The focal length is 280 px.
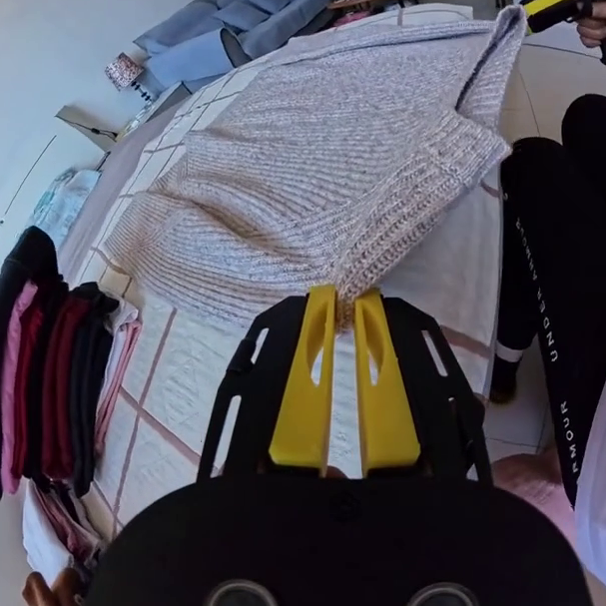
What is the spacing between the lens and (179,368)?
0.324 metres

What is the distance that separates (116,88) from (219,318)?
2.589 meters

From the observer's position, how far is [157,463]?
0.958 feet

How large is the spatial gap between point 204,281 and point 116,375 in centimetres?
23.5

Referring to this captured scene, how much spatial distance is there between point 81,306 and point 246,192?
11.82 inches

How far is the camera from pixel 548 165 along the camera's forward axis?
0.853 feet

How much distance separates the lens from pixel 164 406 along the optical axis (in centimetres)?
31.7

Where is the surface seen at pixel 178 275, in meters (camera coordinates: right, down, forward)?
(-0.187, -0.040, 0.399)

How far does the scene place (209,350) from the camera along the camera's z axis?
308mm

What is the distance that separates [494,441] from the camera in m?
0.599

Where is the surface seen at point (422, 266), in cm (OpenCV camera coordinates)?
(10.5, -3.2, 23.0)

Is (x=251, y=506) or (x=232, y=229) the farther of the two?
(x=232, y=229)

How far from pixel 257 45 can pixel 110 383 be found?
7.461 feet

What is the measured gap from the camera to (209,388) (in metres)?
0.288

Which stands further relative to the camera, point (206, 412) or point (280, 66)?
point (280, 66)

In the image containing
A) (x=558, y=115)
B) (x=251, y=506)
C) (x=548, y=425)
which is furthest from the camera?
(x=558, y=115)

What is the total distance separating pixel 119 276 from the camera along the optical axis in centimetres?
53.8

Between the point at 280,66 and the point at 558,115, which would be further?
the point at 558,115

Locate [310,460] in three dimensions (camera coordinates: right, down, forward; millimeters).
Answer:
(1, 38, 63)

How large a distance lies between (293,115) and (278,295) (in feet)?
1.051

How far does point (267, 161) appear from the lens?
14.35 inches

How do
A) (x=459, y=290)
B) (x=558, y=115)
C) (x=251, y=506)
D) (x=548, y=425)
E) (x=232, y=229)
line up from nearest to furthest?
(x=251, y=506)
(x=459, y=290)
(x=232, y=229)
(x=548, y=425)
(x=558, y=115)

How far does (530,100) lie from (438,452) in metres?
1.708
